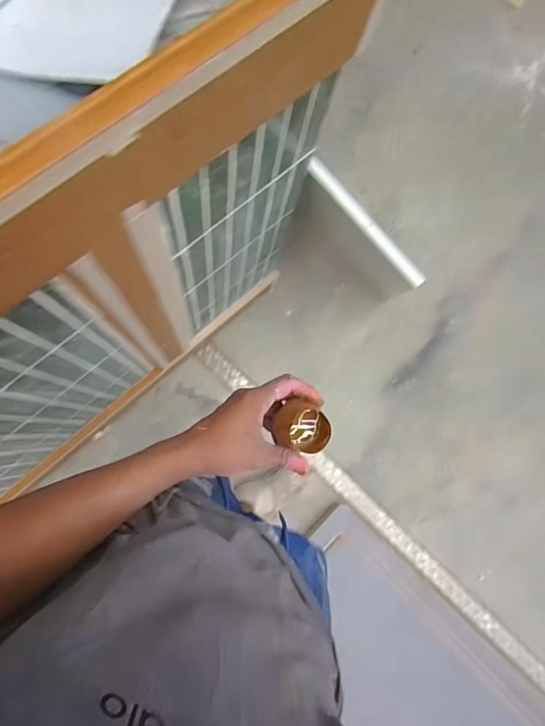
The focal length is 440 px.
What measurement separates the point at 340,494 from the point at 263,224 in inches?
35.03

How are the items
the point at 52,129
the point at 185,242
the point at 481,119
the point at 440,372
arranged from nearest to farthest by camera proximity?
the point at 52,129 < the point at 185,242 < the point at 440,372 < the point at 481,119

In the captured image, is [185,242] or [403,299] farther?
[403,299]

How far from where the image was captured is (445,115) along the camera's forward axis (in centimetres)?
167.1

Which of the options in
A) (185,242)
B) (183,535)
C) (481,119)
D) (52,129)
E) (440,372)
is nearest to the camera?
(52,129)

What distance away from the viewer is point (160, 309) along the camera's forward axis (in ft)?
2.680

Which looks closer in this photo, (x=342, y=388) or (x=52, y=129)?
(x=52, y=129)

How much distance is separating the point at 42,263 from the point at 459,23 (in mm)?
1962

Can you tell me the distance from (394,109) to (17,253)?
1737 millimetres

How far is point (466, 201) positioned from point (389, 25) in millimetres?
868

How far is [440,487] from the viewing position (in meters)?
1.466

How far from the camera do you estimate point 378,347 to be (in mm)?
1430

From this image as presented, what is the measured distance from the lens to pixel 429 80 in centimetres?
170.2

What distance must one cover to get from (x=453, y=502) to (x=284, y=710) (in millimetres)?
1358

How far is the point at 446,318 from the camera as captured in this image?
1.459 m

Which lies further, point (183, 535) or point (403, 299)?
point (403, 299)

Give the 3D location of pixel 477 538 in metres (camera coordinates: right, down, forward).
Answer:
(0.706, 0.605, 1.508)

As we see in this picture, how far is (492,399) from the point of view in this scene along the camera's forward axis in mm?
1498

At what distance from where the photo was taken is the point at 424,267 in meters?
1.452

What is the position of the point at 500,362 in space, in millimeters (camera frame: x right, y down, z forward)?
(771, -1, 1483)

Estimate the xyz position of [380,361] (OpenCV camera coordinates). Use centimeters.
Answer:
(35.5, -0.6, 143.4)

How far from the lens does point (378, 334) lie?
1425 millimetres

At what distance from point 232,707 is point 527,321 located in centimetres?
157.0
